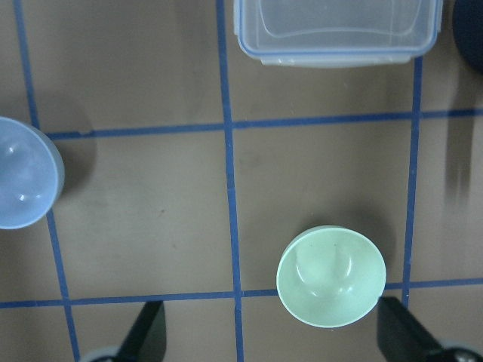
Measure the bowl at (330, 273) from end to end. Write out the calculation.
Physical span ≈ 12.9 cm
Opposite edges: (280, 260), (381, 294)
Apparent span = √((381 − 280)² + (294 − 260)²) = 107 px
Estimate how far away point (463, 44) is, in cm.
41.4
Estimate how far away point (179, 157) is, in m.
0.455
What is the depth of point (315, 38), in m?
0.357
